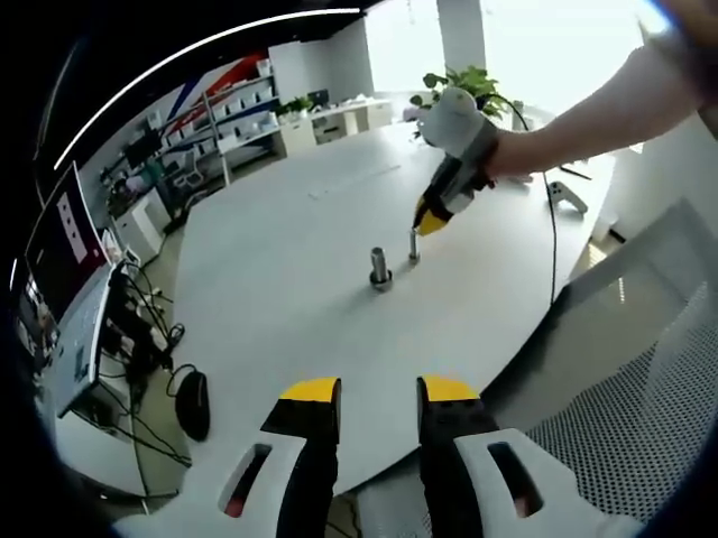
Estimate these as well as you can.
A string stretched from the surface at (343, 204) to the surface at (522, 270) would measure 42cm.
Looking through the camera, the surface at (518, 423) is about 20cm away.
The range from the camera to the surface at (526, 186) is 55cm.
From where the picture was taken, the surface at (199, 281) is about 44cm away.
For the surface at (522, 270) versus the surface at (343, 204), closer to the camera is the surface at (522, 270).
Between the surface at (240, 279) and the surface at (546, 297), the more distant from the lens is the surface at (240, 279).
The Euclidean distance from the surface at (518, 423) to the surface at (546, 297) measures 20cm.
